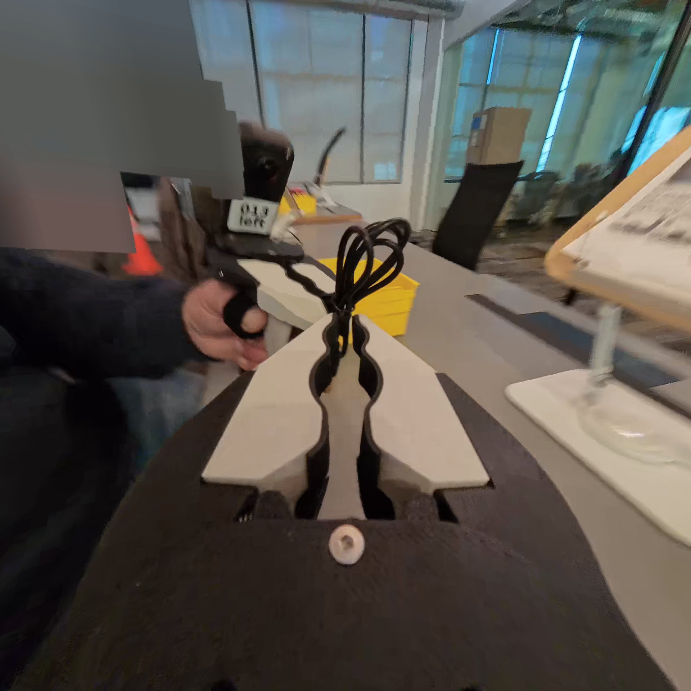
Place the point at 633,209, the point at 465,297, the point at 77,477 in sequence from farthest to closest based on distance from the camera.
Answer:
1. the point at 465,297
2. the point at 633,209
3. the point at 77,477

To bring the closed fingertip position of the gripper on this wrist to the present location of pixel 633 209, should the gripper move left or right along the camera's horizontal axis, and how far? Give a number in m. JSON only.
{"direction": "right", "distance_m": 0.319}

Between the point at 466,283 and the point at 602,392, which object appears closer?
the point at 602,392

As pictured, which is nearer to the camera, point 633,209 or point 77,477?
point 77,477

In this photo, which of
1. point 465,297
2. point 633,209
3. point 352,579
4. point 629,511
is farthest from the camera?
point 465,297

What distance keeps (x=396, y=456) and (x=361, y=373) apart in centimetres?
4.4

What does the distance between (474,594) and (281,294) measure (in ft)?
0.517

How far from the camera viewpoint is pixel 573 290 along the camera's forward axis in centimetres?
168.3

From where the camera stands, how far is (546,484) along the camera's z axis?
0.063 meters

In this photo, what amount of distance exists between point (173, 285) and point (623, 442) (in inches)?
20.68

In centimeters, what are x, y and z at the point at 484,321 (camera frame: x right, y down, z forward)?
(28.9, -5.0, 60.1)

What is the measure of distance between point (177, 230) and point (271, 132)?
2.115m

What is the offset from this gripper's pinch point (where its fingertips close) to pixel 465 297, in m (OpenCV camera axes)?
(0.299, -0.105, 0.568)

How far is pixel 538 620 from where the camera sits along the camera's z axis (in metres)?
0.042

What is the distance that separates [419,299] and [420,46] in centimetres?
558.4

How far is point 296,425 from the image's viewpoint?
7.6cm

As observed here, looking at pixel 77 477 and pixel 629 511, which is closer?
pixel 77 477

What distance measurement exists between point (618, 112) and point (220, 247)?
23.470 feet

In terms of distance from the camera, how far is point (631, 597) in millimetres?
212

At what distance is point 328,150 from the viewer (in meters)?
2.155

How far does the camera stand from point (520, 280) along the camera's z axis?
2.906 metres

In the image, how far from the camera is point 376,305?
0.489 m

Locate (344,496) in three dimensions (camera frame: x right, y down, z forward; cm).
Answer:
(-0.1, 14.3, 27.6)

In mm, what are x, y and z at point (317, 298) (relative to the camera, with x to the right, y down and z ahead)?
(-17, -28, 176)

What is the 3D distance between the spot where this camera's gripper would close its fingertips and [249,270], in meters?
0.086

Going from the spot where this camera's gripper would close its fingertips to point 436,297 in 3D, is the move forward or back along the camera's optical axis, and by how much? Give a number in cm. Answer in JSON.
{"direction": "forward", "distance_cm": 56.2}

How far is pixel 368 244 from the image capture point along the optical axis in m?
0.128
